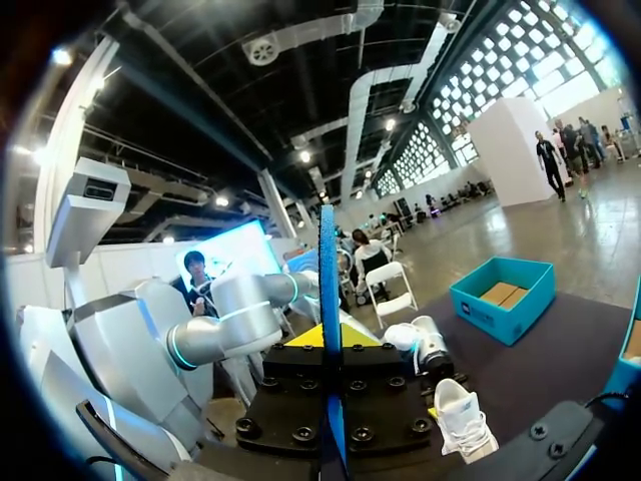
The distance from the camera to point [302, 322] is 4.03 metres.
Depth-wise, of point [328, 68] and point [491, 199], the nearer is point [328, 68].
The camera sees point [332, 174] at a depth of 7.51 metres.
Taking depth into account, point [446, 185] and the insole at [327, 291] are 8.08 metres apart.
Of point [453, 208] and the insole at [327, 291], the more remote from the camera is point [453, 208].
As the crow flies, point [302, 322] to point [453, 208] is 6.36 metres.
The camera is separated from point [308, 307] by 0.75 metres.
